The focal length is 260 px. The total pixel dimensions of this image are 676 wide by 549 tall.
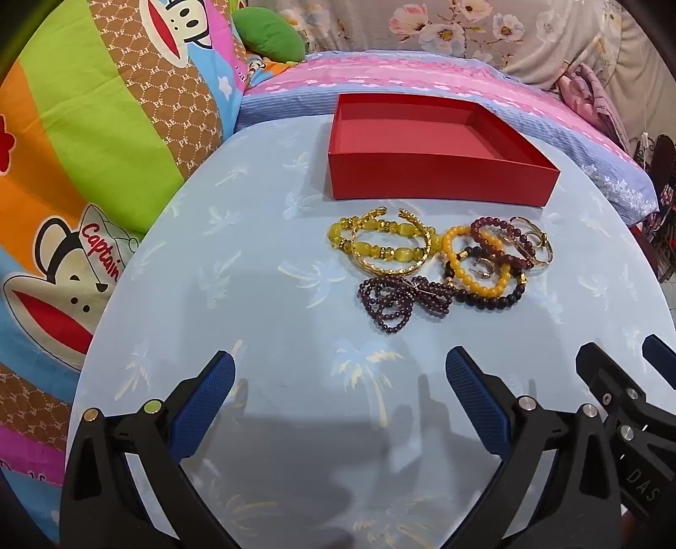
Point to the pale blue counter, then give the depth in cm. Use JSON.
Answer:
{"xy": [262, 304], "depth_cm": 17.5}

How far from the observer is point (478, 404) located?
2.99 inches

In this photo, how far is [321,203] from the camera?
238 mm

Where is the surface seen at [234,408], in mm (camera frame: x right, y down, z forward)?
(-61, 79, 131)

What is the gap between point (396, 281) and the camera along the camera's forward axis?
6.68 inches

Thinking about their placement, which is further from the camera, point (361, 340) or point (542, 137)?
point (542, 137)

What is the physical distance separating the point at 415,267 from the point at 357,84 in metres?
0.470

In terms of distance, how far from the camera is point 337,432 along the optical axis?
122mm

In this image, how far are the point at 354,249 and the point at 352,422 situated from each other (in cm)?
11.7

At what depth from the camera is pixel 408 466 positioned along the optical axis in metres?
0.106

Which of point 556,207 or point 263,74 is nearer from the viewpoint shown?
point 556,207

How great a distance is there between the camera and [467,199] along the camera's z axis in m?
0.227

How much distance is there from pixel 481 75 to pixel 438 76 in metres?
0.335

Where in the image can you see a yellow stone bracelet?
(380,243)

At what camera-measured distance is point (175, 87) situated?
25.6cm

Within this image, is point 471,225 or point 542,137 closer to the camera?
point 471,225

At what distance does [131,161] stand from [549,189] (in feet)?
1.598

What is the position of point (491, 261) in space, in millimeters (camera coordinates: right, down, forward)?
(122, -11, 181)

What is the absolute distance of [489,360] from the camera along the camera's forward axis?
5.38 inches
